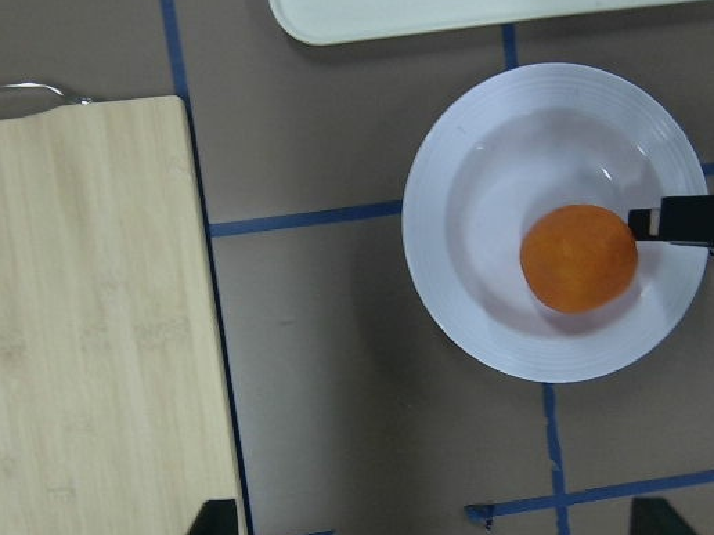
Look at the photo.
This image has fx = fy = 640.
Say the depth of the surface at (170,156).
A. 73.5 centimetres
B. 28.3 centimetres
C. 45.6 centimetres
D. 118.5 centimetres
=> C
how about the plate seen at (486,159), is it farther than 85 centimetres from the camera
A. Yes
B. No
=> B
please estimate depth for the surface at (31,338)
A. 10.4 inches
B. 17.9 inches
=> B
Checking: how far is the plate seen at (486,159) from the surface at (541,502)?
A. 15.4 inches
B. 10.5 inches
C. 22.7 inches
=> B
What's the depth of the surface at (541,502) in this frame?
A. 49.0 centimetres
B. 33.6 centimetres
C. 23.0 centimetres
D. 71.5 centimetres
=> A
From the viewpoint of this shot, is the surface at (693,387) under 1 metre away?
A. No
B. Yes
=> B
